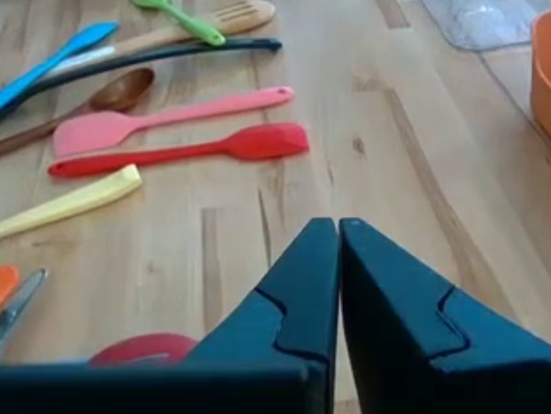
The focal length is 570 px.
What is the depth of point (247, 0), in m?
0.62
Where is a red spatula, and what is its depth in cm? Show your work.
Position in the image: (266, 140)
Edge pixels: (49, 172), (307, 135)
Size in pixels = sqrt((307 - 49)^2 + (172 - 135)^2) = 261 px
Physical size: about 20.8 cm
Distance = focal length * physical size / size in pixels = 570 * 20.8 / 261 = 45.4 cm
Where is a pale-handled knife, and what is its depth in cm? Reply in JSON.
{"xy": [119, 183], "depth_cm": 42.6}
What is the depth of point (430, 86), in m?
0.51
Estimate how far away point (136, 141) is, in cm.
47.7
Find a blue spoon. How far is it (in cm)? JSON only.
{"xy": [96, 32], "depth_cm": 59.5}
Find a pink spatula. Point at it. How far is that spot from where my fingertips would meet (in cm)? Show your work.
Where the fingertips would meet: at (347, 249), depth: about 10.9 cm
Pink spatula: at (92, 131), depth: about 48.0 cm
Forward = object depth - fingertip depth = 48.0 - 10.9 = 37.1 cm
Right of the fingertips: about -18.0 cm
Down from the fingertips: about -3.6 cm
Straight-line distance = sqrt(forward^2 + right^2 + down^2) = sqrt(37.1^2 + (-18.0)^2 + (-3.6)^2) = 41.4 cm
